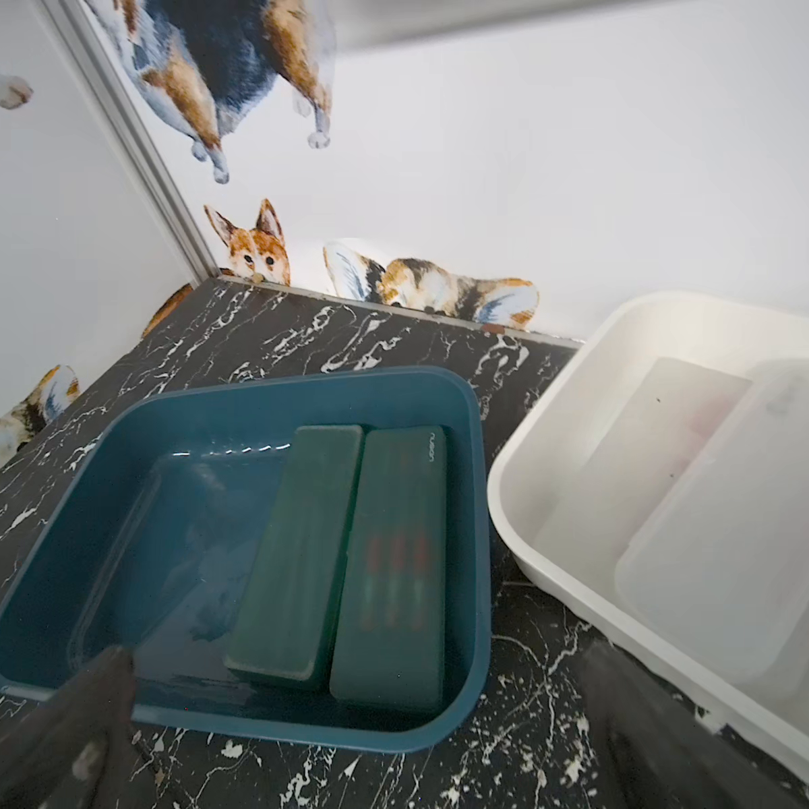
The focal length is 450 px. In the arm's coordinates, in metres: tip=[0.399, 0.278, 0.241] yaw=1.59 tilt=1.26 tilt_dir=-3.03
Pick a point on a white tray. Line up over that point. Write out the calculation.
White tray: at (726, 335)
Going straight down, the gripper lands at: (460, 797)
Error right in the image: about 0.232 m
Error up in the image: about 0.243 m
Image right, in the arm's axes = (cos(yaw), sin(yaw)) = (cos(1.59), sin(1.59)) = (-0.019, 1.000)
Image up, in the arm's axes = (-sin(yaw), cos(yaw)) = (-1.000, -0.019)
Move = error right * image right + error up * image up = 0.232 * (-0.019, 1.000) + 0.243 * (-1.000, -0.019) = (-0.247, 0.227) m
New position = tip + move = (0.399, 0.278) + (-0.247, 0.227) = (0.152, 0.505) m
Length of the move = sqrt((-0.247)^2 + 0.227^2) = 0.335 m
Lined up before moving (within 0.02 m)? 0.335 >= 0.02, so no
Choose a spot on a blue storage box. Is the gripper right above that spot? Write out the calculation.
Blue storage box: at (137, 565)
Going straight down, the gripper lands at: (460, 797)
Error right in the image: about -0.271 m
Error up in the image: about 0.163 m
Image right, in the arm's axes = (cos(yaw), sin(yaw)) = (cos(1.59), sin(1.59)) = (-0.019, 1.000)
Image up, in the arm's axes = (-sin(yaw), cos(yaw)) = (-1.000, -0.019)
Move = error right * image right + error up * image up = -0.271 * (-0.019, 1.000) + 0.163 * (-1.000, -0.019) = (-0.158, -0.274) m
New position = tip + move = (0.399, 0.278) + (-0.158, -0.274) = (0.241, 0.004) m
Length of the move = sqrt((-0.158)^2 + (-0.274)^2) = 0.316 m
Lined up (within 0.02 m)? 0.316 >= 0.02, so no
